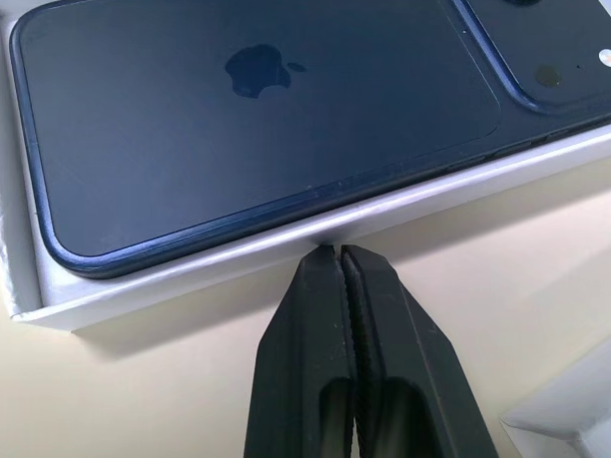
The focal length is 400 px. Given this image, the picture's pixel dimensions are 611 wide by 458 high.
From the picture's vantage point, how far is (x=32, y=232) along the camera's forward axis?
0.094m

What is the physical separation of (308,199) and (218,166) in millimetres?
22

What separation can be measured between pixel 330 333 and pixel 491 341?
0.219 feet

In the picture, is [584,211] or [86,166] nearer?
[86,166]

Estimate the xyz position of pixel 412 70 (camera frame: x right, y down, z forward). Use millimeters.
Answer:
(28, -42, 104)

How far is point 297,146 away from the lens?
93mm

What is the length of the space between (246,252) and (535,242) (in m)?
0.088

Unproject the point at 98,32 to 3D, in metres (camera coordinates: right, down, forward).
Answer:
(-0.055, -0.052, 0.104)

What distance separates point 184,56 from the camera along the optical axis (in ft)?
0.333

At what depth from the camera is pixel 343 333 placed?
6.3 cm

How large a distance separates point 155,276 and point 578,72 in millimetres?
123

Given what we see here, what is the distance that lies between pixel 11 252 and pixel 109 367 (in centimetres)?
3.7

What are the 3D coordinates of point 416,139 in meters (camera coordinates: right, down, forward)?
(0.027, -0.022, 0.096)

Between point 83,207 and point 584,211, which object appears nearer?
point 83,207

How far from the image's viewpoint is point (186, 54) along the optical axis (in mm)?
102

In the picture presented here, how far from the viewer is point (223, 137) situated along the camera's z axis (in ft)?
0.306

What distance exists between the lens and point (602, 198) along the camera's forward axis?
0.125m

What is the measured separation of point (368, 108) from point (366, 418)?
7.0 centimetres

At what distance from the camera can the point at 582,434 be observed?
2.85 inches

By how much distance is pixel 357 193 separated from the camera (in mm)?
91

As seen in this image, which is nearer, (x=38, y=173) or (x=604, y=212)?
(x=38, y=173)
